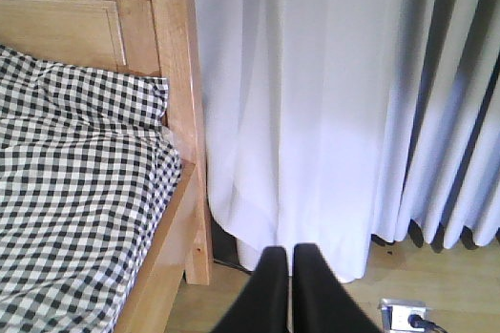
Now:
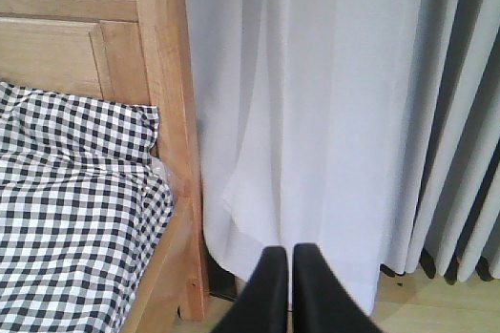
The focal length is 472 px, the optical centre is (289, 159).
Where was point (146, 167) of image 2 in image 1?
[157, 133]
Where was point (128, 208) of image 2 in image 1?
[144, 164]
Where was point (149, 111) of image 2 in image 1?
[159, 82]
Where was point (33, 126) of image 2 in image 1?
[56, 94]
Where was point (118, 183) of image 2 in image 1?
[135, 143]
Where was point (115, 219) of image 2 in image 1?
[133, 173]
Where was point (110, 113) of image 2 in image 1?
[124, 83]
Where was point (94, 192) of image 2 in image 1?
[114, 149]
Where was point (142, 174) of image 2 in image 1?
[154, 138]
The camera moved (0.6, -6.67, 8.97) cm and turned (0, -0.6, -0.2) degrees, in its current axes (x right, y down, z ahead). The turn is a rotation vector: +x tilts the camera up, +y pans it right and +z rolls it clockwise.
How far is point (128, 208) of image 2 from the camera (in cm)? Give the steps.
Match in image 1: (144, 164)
Lens distortion: small
Corrected for the turn = (144, 164) rotated by (0, 0.6, 0.2) degrees = (149, 163)
Disparity in y = 163 − 208 = -45 px
Pixels from centre = 163 − 159 = 4 px
Depth = (focal length × move down − pixels from centre × move ahead) ÷ disparity = (472 × (-6.67) − 4 × 8.97) ÷ (-45) = (-3148.24 − 35.88) ÷ (-45) = -3184.12 ÷ (-45) = 70.8 cm
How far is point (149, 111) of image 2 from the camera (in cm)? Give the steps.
Match in image 1: (159, 82)
Lens distortion: small
Corrected for the turn = (159, 82) rotated by (0, 0.6, 0.2) degrees = (165, 82)
Disparity in y = 82 − 111 = -29 px
Pixels from centre = 82 − 159 = -77 px
Depth = (focal length × move down − pixels from centre × move ahead) ÷ disparity = (472 × (-6.67) − (-77) × 8.97) ÷ (-29) = (-3148.24 − (-690.69)) ÷ (-29) = -2457.55 ÷ (-29) = 84.7 cm
